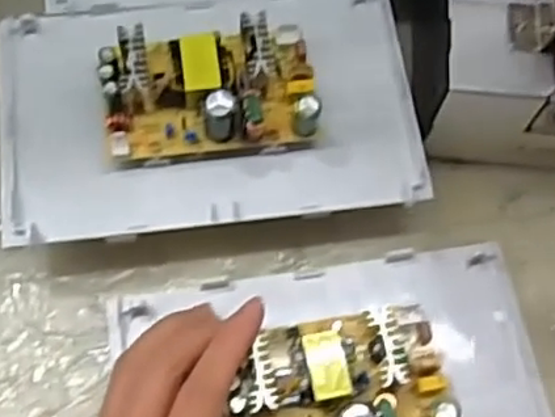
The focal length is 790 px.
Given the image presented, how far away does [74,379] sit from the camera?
377mm

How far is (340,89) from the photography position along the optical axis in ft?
1.279

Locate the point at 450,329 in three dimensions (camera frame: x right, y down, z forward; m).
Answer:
(0.085, 0.059, 0.395)

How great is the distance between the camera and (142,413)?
0.324m

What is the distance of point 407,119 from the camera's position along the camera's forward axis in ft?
1.259

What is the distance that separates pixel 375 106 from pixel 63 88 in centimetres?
15.3

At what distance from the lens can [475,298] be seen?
0.400 m

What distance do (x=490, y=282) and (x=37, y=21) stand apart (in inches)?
10.33

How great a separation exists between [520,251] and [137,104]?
20.8cm

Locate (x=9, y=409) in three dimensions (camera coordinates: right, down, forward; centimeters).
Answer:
(-12.5, 9.3, 36.9)

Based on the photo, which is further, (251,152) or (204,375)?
(251,152)

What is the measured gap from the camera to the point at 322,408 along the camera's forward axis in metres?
0.364

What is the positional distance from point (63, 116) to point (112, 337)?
0.358ft

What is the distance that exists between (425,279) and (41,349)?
19.2cm

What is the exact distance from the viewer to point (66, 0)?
394 mm

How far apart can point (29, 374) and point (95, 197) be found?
0.299 feet

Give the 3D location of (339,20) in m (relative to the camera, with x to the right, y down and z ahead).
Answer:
(0.032, -0.097, 0.403)

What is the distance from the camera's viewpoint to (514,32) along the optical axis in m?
0.365

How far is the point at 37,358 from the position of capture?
37.8cm
